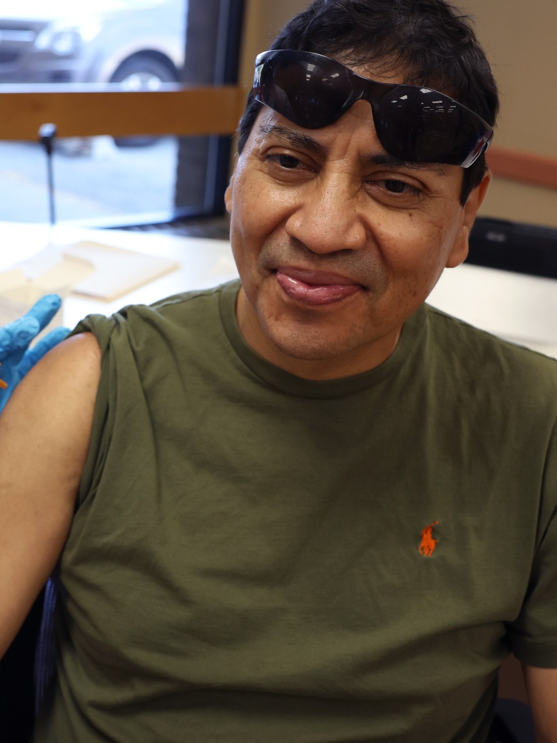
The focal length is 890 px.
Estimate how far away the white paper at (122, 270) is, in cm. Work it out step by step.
Opposite edges: (67, 247), (173, 270)
Real span ≈ 28.6 cm
Apparent span = sqrt((173 - 67)^2 + (270 - 247)^2) = 108 px
Depth = focal length * real span / apparent span = 890 * 28.6 / 108 = 235.7 cm
